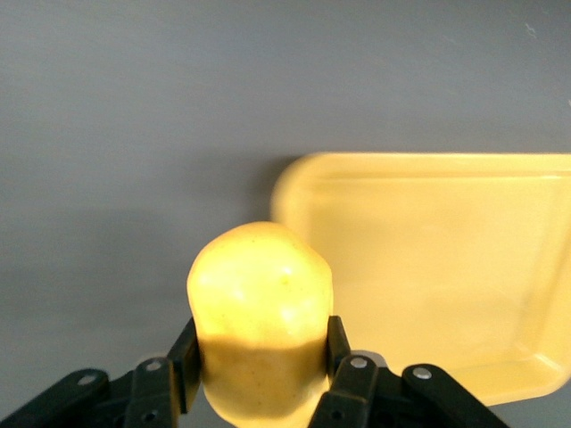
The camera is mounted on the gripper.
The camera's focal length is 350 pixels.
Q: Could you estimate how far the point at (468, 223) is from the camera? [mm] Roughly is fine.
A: The depth of the point at (468, 223) is 305 mm.
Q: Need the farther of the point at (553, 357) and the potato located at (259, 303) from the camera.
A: Of the point at (553, 357) and the potato located at (259, 303), the more remote from the camera is the point at (553, 357).
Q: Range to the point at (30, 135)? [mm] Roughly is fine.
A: The camera is separated from the point at (30, 135) by 218 mm.
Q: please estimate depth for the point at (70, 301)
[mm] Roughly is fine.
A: In camera coordinates, the point at (70, 301) has a depth of 257 mm.
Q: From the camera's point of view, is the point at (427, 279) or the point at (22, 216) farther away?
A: Ranking the point at (22, 216) and the point at (427, 279) by depth, the farther comes out as the point at (427, 279).
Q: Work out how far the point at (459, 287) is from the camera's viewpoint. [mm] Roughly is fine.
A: From the viewpoint of this photo, the point at (459, 287) is 326 mm away.
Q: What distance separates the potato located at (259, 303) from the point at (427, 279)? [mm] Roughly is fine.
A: The vector from the potato located at (259, 303) to the point at (427, 279) has a length of 230 mm.
